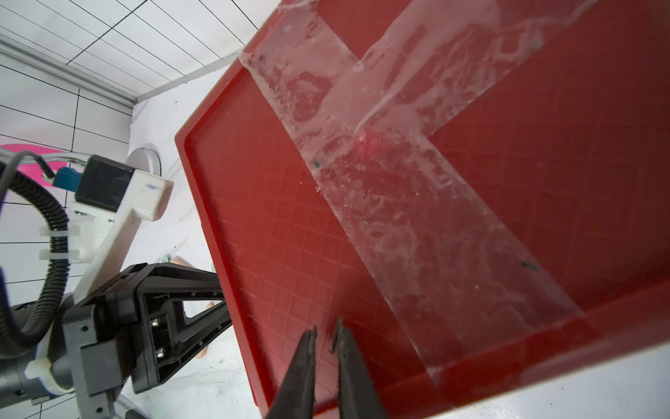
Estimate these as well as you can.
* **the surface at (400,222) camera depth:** 86 millimeters
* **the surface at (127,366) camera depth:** 137 millimeters
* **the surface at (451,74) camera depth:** 84 millimeters
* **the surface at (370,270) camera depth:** 89 millimeters
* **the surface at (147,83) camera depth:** 597 millimeters
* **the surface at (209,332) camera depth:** 179 millimeters
